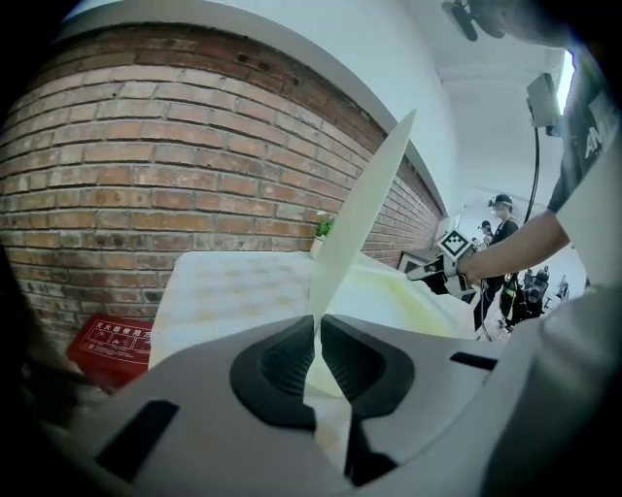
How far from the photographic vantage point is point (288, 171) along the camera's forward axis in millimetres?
458

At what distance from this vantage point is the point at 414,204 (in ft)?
3.854

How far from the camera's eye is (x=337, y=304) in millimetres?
304

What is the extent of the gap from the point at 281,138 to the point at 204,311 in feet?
1.656

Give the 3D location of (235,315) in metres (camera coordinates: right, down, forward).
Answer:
(-0.131, 0.117, 0.215)

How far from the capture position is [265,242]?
494 millimetres

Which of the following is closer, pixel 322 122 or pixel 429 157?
pixel 322 122

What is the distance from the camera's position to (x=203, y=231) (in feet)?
1.199

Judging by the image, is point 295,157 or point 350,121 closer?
point 295,157

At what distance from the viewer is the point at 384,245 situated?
3.346 ft

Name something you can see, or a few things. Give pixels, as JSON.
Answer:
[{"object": "cover", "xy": [364, 209]}]

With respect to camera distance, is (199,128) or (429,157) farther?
(429,157)

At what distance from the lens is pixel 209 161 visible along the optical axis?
31.6 cm

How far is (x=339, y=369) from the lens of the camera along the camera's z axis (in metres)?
0.081

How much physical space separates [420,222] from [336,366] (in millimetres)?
1818

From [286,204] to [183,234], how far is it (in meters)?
0.334

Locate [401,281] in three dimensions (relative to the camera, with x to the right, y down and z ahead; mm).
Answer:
(244, 100, 370)

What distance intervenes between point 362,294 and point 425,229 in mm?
1874
